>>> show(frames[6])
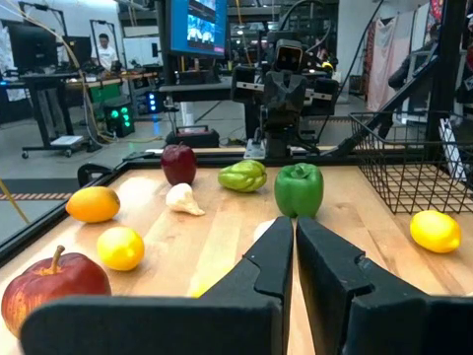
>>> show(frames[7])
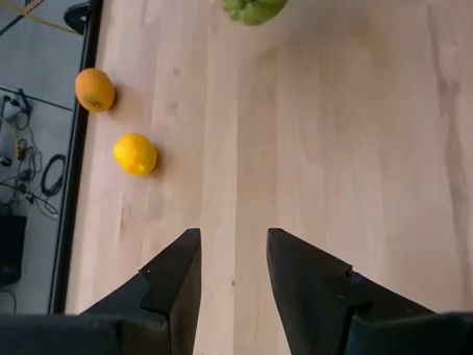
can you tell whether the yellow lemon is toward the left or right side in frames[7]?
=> left
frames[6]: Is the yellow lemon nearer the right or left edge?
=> left
